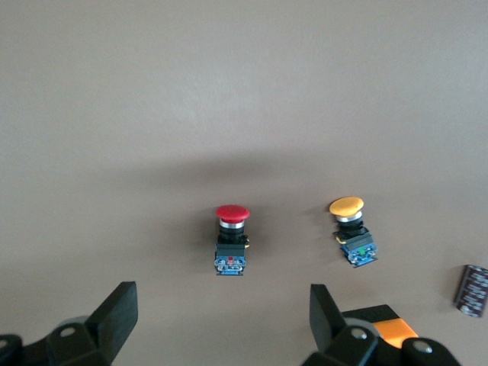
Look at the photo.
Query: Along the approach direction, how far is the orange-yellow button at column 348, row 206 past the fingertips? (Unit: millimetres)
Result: 184 mm
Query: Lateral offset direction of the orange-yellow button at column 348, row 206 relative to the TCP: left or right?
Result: right
